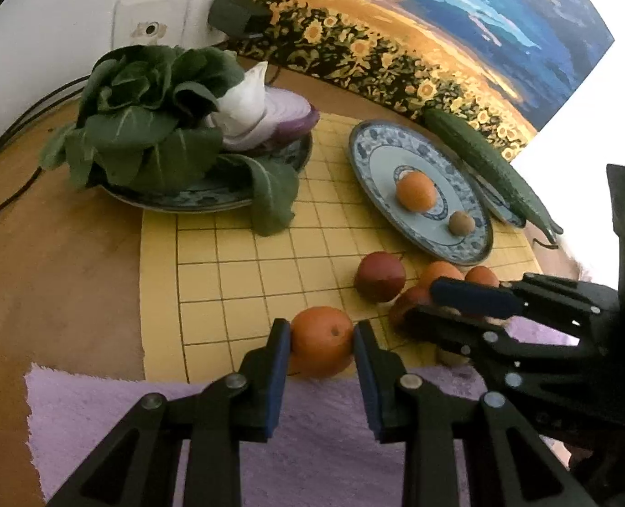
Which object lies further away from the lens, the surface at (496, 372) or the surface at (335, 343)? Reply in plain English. I think the surface at (335, 343).
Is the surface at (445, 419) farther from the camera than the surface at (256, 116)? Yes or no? No
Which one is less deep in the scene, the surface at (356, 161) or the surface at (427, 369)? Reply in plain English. It looks like the surface at (427, 369) is nearer.
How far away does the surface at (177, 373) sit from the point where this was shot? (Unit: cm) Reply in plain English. Its depth is about 11.4 centimetres.
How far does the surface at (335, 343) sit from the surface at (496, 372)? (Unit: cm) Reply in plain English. ~7.0 centimetres
